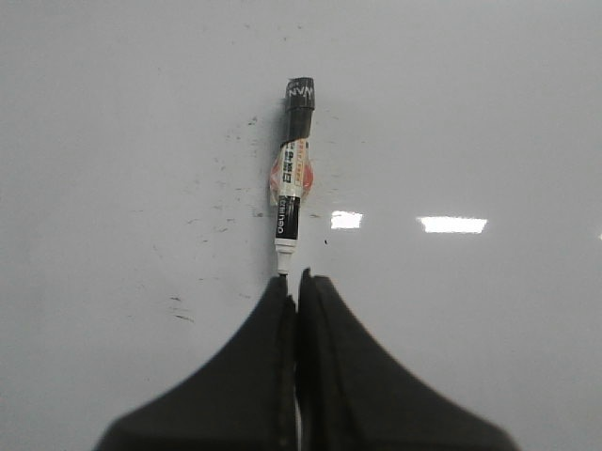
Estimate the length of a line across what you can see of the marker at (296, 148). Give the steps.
Actual span: about 12.6 cm
Opposite edges: (277, 263), (308, 78)
Span in the image = sqrt((308 - 277)^2 + (263 - 78)^2) = 188 px
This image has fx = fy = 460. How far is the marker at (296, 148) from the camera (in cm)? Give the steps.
Distance = focal length * actual span / span in the image = 460 * 12.6 / 188 = 30.8 cm
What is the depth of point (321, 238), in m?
0.326
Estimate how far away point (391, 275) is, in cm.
32.4
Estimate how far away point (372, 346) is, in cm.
8.2
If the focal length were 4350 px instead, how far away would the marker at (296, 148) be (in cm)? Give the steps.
Distance = focal length * actual span / span in the image = 4350 * 12.6 / 188 = 291.5 cm
